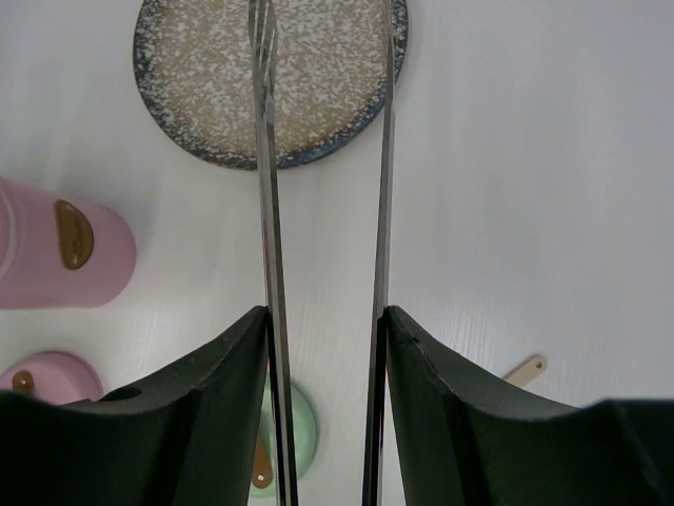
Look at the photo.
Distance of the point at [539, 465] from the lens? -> approx. 4.6cm
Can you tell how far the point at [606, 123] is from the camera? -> approx. 38.3cm
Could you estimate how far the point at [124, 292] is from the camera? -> approx. 41.3cm
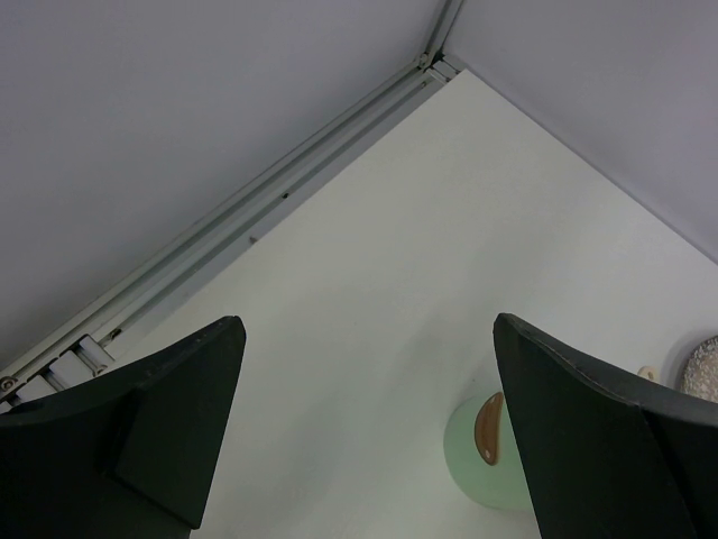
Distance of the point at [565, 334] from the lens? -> approx. 51.0cm
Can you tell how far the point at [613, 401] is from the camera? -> approx. 7.6cm
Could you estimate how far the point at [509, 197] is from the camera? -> approx. 58.3cm
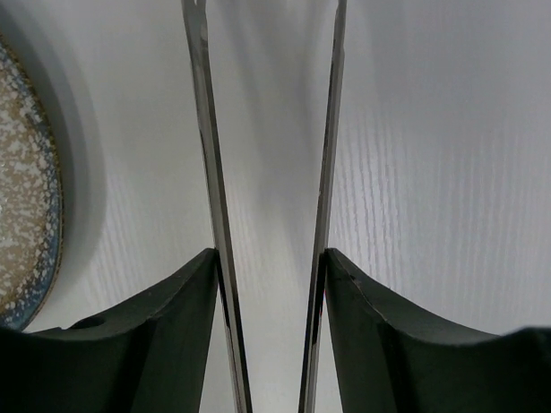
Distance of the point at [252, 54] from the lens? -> approx. 18.7cm
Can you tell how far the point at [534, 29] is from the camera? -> approx. 17.6cm
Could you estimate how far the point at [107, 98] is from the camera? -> approx. 19.8cm
